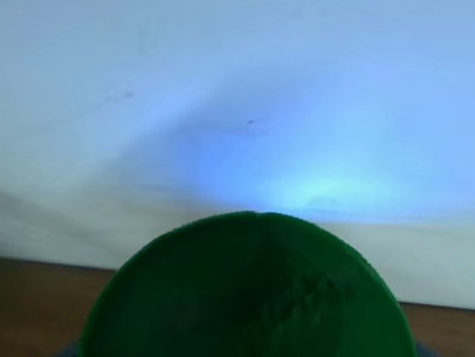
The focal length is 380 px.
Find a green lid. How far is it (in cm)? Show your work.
Location: (248, 327)
Endpoints: (90, 316), (404, 316)
Size in the image = 404 − 90 = 314 px
Physical size ≈ 6.4 cm
Distance = focal length × physical size / size in the image = 380 × 6.4 / 314 = 7.7 cm
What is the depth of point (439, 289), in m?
0.304
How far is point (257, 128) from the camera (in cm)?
22.0
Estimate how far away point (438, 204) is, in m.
0.230
